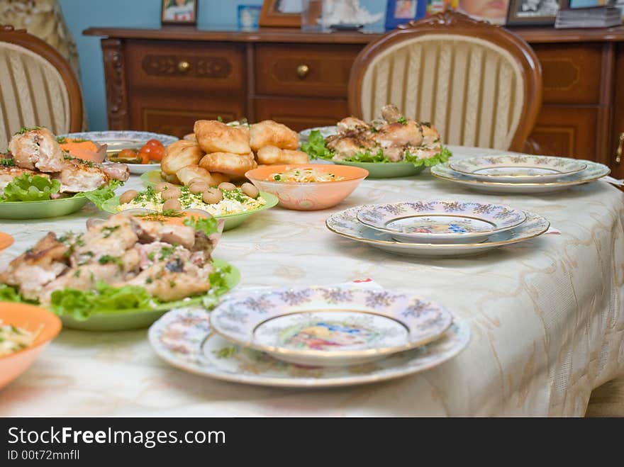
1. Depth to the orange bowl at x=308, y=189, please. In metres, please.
1.69
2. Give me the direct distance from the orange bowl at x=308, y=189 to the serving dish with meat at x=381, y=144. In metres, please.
0.28
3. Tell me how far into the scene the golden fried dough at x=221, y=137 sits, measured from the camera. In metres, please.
1.76
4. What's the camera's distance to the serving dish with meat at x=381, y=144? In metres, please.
1.95
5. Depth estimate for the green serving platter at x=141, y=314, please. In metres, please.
1.26
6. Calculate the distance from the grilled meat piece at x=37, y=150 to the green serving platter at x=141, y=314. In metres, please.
0.46
